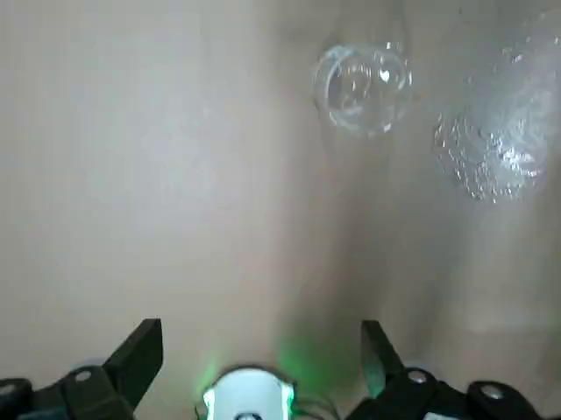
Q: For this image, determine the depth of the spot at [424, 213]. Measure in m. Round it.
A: 0.56 metres
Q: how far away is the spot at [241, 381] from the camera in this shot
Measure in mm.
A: 674 millimetres
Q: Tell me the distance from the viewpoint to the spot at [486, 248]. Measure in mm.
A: 609 millimetres
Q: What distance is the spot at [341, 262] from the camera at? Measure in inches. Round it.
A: 24 inches
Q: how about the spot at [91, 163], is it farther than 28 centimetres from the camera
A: yes
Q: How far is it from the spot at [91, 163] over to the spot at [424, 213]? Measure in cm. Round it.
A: 52 centimetres
